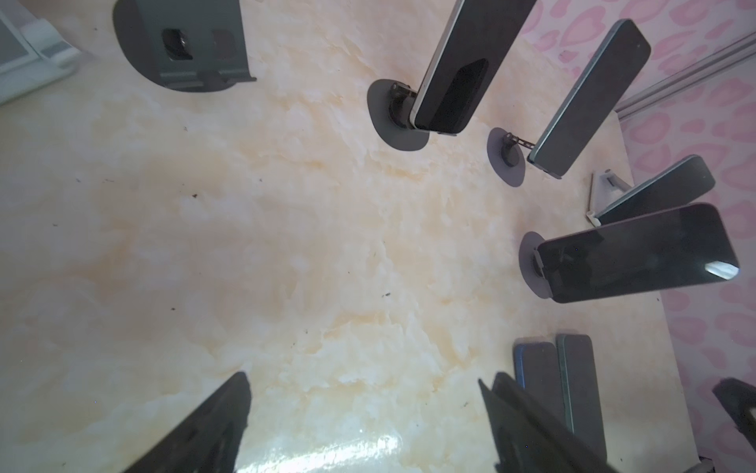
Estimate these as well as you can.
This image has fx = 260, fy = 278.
The grey stand located at (536,283) is the target. Which way does the black stand located at (392,95) have to move in the image to reach it, right or left?
Answer:
Right.
Take the black stand located at (392,95) as the reference point: in the frame, is the grey stand located at (536,283) up or down from it?
Answer:
Down.
